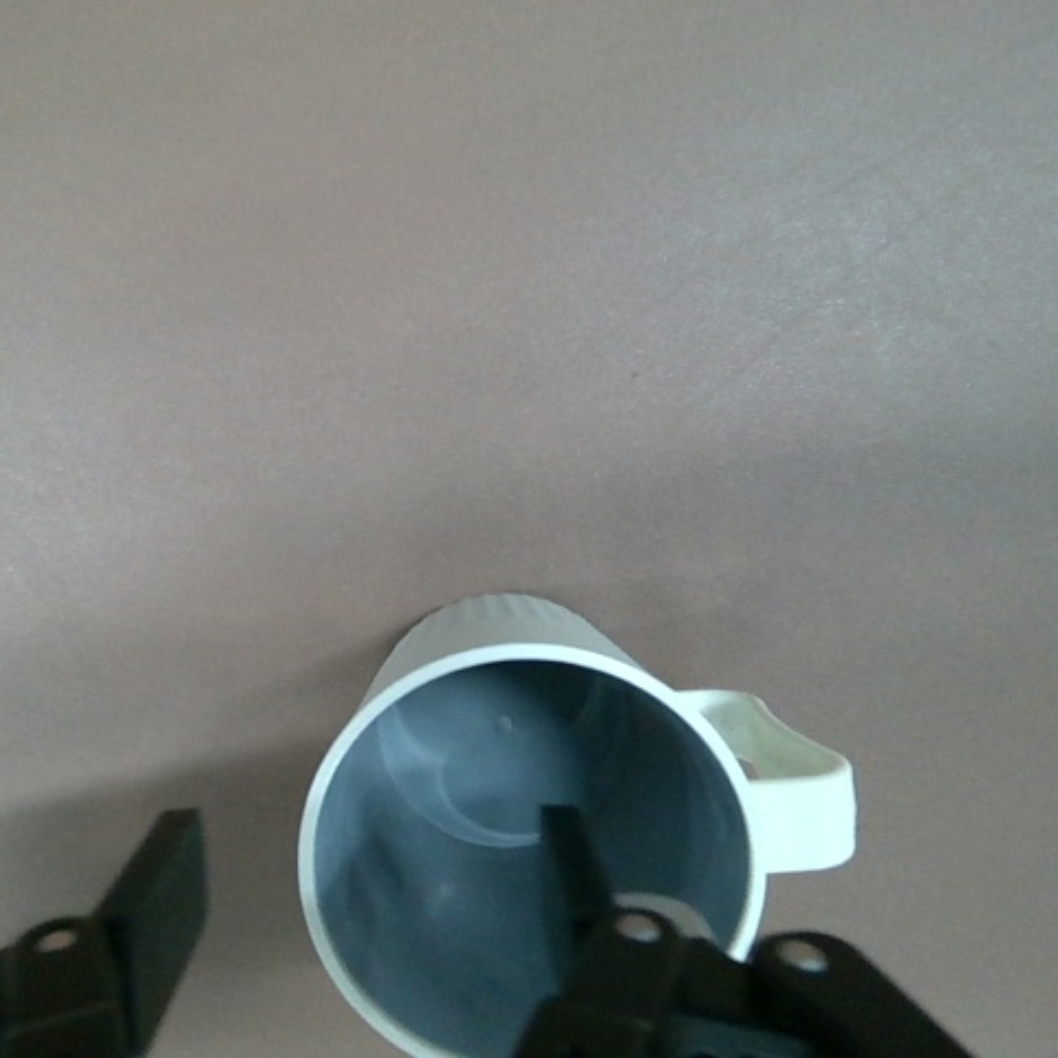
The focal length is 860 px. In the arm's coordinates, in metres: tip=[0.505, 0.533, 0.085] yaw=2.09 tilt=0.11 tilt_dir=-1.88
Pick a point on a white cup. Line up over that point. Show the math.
White cup: pixel (505, 710)
Going straight down, the gripper lands at: (404, 739)
Offset right in the picture ~ 0.028 m
Offset up in the picture ~ 0.007 m
Picture right, in the arm's axes = (cos(yaw), sin(yaw)) = (cos(2.09), sin(2.09)) = (-0.496, 0.868)
Picture up, in the arm's axes = (-sin(yaw), cos(yaw)) = (-0.868, -0.496)
Move = offset right * picture right + offset up * picture up = 0.028 * (-0.496, 0.868) + 0.007 * (-0.868, -0.496) = (-0.020, 0.021) m
Goal = tip + move = (0.505, 0.533) + (-0.020, 0.021) = (0.485, 0.554) m
Length of the move = sqrt((-0.020)**2 + 0.021**2) = 0.029 m
Lined up before the move (within 0.02 m)? 0.029 >= 0.02, so no
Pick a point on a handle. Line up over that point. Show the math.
Handle: pixel (801, 805)
Going straight down, the gripper lands at: (404, 739)
Offset right in the picture ~ 0.084 m
Offset up in the picture ~ 0.005 m, after correcting for the viewing angle (in raw pixels, the point is below the landing spot)
Picture right, in the arm's axes = (cos(yaw), sin(yaw)) = (cos(2.09), sin(2.09)) = (-0.496, 0.868)
Picture up, in the arm's axes = (-sin(yaw), cos(yaw)) = (-0.868, -0.496)
Move = offset right * picture right + offset up * picture up = 0.084 * (-0.496, 0.868) + 0.005 * (-0.868, -0.496) = (-0.046, 0.070) m
Goal = tip + move = (0.505, 0.533) + (-0.046, 0.070) = (0.459, 0.603) m
Length of the move = sqrt((-0.046)**2 + 0.070**2) = 0.084 m
Lined up before the move (within 0.02 m)? 0.084 >= 0.02, so no
